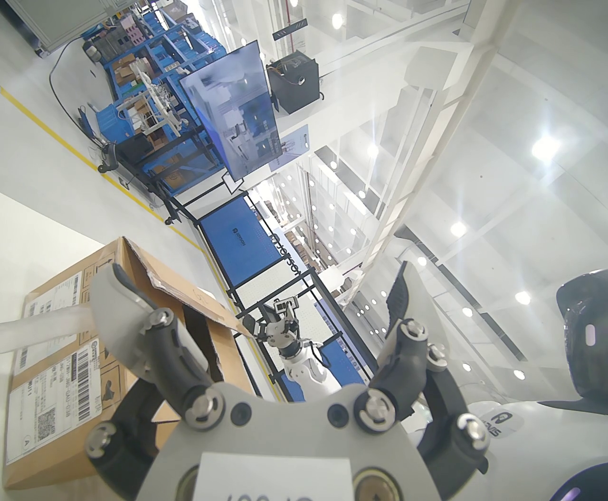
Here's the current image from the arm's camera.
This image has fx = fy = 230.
Checking pixel (510,128) against pixel (261,103), the farther from the camera turns out to be pixel (510,128).
Along the camera's viewing axis, pixel (516,283) is 4.1 meters out.
Of pixel (420,79) and pixel (113,156), the one with the larger depth is pixel (420,79).
Given pixel (260,125) and pixel (362,295), the farther one from the lens is pixel (362,295).
Measured point to point, pixel (516,283) and pixel (261,103) are 5.4 meters apart.
